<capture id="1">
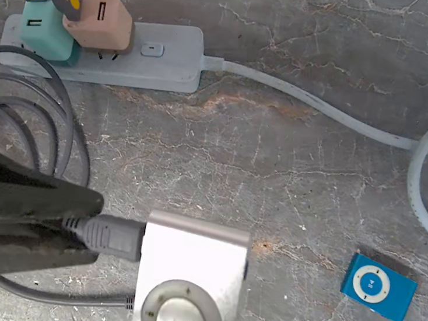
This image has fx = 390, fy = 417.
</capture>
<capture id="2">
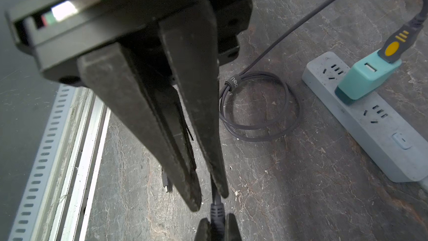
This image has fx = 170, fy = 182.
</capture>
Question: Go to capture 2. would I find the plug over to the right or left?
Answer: Right

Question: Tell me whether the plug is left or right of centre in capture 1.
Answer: Left

